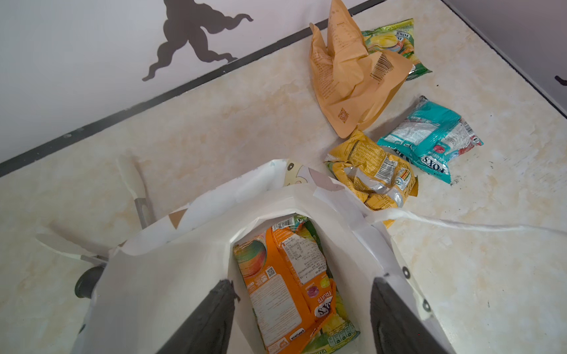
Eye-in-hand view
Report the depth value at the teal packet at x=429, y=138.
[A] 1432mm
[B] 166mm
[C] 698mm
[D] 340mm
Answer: D
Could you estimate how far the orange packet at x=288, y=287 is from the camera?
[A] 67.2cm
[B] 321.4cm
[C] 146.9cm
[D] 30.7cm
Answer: D
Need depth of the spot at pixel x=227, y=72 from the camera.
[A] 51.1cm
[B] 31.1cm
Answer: A
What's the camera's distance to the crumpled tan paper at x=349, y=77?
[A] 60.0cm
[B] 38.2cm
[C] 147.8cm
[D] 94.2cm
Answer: B
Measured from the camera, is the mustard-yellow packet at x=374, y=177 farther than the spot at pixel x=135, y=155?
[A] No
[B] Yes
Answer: A
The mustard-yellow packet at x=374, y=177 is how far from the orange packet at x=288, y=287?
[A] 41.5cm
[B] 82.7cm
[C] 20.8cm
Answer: C
